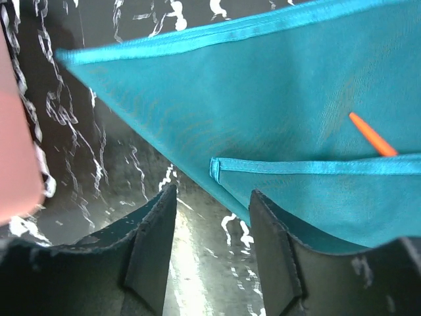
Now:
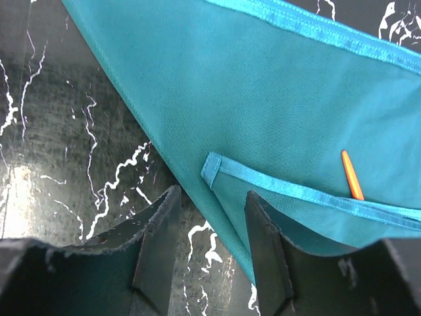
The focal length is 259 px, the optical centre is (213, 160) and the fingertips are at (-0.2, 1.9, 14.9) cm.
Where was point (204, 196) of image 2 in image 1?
[221, 192]
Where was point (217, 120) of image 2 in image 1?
[215, 132]
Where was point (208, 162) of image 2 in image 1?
[211, 166]
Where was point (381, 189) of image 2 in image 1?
[417, 137]
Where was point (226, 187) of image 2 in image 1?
[234, 182]
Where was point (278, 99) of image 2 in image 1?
[262, 94]
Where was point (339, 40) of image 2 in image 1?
[302, 19]
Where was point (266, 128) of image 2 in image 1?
[259, 122]
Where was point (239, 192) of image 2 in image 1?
[247, 182]
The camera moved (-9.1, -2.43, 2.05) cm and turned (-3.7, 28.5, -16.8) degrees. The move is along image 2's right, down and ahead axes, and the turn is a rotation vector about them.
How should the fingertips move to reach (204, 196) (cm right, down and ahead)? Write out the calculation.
Match in image 1: (221, 192)
Lens distortion: small
With the camera's turn undone = (221, 192) rotated by (3.7, -28.5, 16.8) degrees = (76, 158)
Shift in x = 76 - 204 = -128 px
Pixels from centre = 76 - 213 = -137 px
Depth = (focal length × move right - pixels from centre × move ahead) / shift = (259 × (-9.1) - (-137) × 2.05) / (-128) = (-2356.9 - (-280.85)) / (-128) = -2076.05 / (-128) = 16.2 cm
Right of the camera = (x - centre x) × depth / focal length = (204 - 213) × 16.2 / 259 = -0.6 cm
Down from the camera = (y - centre y) × depth / focal length = (196 - 160) × 16.2 / 259 = 2.3 cm
Offset = (right, down, depth) - fingertips = (-0.6, 2.3, 16.2) - (-0.2, 1.9, 14.9) = (-0.4, 0.4, 1.3) cm
Would closing now pinch that exact spot? maybe
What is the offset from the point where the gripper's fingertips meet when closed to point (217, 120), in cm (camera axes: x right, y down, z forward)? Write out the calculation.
Match in image 1: (215, 132)
Lens distortion: small
With the camera's turn undone = (215, 132) rotated by (3.7, -28.5, 16.8) degrees = (89, 92)
Shift in x = 89 - 217 = -128 px
Pixels from centre = 89 - 213 = -124 px
Depth = (focal length × move right - pixels from centre × move ahead) / shift = (259 × (-9.1) - (-124) × 2.05) / (-128) = (-2356.9 - (-254.2)) / (-128) = -2102.7 / (-128) = 16.4 cm
Right of the camera = (x - centre x) × depth / focal length = (217 - 213) × 16.4 / 259 = 0.3 cm
Down from the camera = (y - centre y) × depth / focal length = (120 - 160) × 16.4 / 259 = -2.5 cm
Offset = (right, down, depth) - fingertips = (0.3, -2.5, 16.4) - (-0.2, 1.9, 14.9) = (0.5, -4.4, 1.5) cm
Would closing now pinch that exact spot? no
